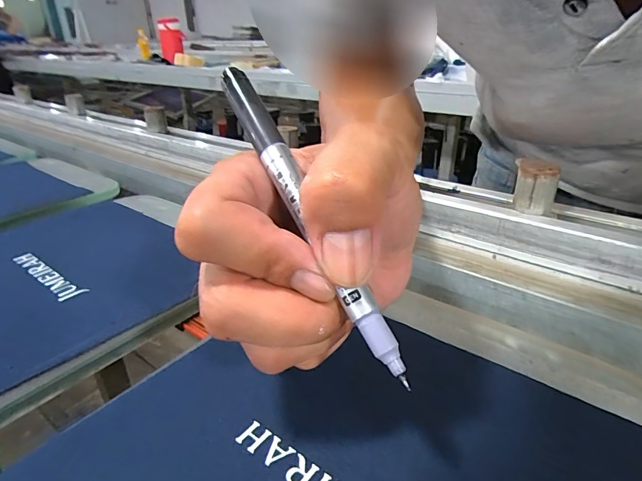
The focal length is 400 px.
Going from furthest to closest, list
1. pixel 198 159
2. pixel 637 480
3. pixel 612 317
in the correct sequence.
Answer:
pixel 198 159 > pixel 612 317 > pixel 637 480

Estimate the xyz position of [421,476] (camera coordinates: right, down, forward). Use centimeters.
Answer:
(3.6, 8.3, 14.2)

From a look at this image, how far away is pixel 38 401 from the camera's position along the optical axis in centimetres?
18.3

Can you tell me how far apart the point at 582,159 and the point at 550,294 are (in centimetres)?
27.1

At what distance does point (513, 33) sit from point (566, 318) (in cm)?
16.6

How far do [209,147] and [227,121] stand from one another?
2089 millimetres

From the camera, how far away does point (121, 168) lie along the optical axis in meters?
0.516

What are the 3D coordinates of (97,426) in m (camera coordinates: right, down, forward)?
(-0.090, 0.074, 0.162)

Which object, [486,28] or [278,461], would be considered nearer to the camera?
[278,461]

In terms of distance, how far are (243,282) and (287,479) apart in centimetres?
7.3

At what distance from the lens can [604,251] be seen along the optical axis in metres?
0.242

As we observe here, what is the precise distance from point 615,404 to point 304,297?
0.474 ft

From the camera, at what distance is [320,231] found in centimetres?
12.3

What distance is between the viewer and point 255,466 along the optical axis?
0.484 feet

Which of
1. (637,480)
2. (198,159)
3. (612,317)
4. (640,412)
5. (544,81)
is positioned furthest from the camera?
(198,159)

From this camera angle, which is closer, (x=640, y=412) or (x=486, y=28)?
(x=640, y=412)

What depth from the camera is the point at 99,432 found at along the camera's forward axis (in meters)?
0.160

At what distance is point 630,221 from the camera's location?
0.848 feet

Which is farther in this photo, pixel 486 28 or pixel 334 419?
pixel 486 28

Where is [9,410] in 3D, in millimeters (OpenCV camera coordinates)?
(-134, 73, 174)

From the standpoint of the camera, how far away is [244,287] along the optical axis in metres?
0.127

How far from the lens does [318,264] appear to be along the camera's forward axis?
0.126 metres

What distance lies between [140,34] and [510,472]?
2133mm
